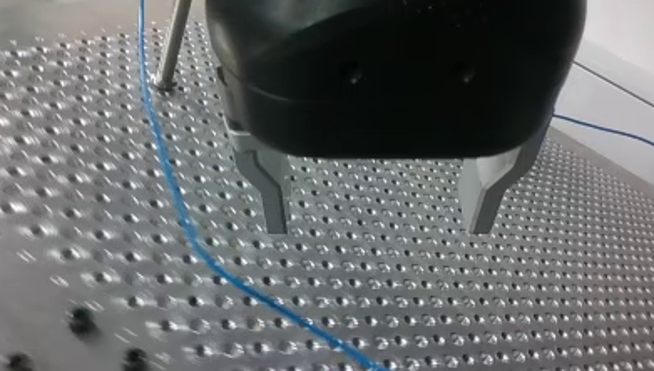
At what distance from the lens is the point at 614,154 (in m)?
1.114

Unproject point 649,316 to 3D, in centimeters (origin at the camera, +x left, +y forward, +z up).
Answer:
(-27.3, 42.2, -11.1)

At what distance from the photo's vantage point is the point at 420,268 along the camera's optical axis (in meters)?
0.349

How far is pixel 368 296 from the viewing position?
12.06 inches

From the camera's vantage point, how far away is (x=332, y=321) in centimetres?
28.0

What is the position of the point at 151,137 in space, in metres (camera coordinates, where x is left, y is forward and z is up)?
(0.118, 0.345, 0.032)

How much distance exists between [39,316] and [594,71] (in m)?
1.153

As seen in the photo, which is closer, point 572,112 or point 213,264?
point 213,264

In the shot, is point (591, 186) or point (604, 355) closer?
point (604, 355)

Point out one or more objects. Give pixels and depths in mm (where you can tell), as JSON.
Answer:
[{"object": "upright post", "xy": [176, 30], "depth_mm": 376}, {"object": "perforated table", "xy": [522, 313], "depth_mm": 354}, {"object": "blue cable", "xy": [181, 209]}]

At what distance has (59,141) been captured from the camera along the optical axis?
0.307 meters

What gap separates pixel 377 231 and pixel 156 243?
0.155 metres

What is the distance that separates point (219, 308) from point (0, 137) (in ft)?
0.524

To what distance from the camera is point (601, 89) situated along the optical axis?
1.086 meters

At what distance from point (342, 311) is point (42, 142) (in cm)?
20.0

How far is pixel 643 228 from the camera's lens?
0.573 metres

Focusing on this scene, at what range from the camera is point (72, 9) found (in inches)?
17.46

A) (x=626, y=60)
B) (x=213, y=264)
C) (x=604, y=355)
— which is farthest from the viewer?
(x=626, y=60)
